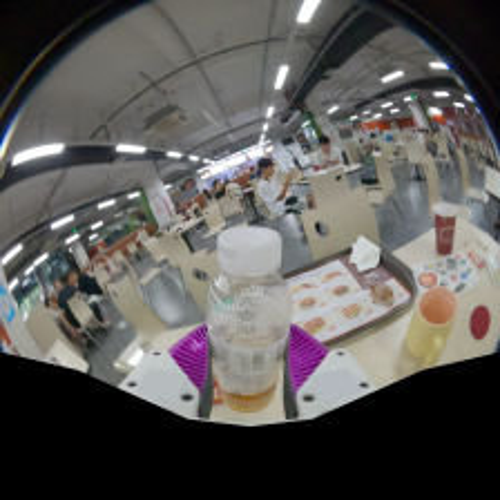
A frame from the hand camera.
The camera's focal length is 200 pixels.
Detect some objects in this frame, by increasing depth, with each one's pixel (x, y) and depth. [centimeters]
- brown food piece: [382, 295]; 34.4 cm
- sticker sheet: [331, 300]; 41.5 cm
- crumpled white napkin: [364, 255]; 46.6 cm
- beige chair: [351, 217]; 70.7 cm
- beige chair: [210, 271]; 77.0 cm
- beige chair: [148, 324]; 108.1 cm
- beige chair: [382, 195]; 148.3 cm
- beige chair: [327, 186]; 157.3 cm
- ceiling air conditioner: [168, 119]; 314.4 cm
- beige chair: [215, 219]; 354.7 cm
- beige chair: [231, 206]; 376.8 cm

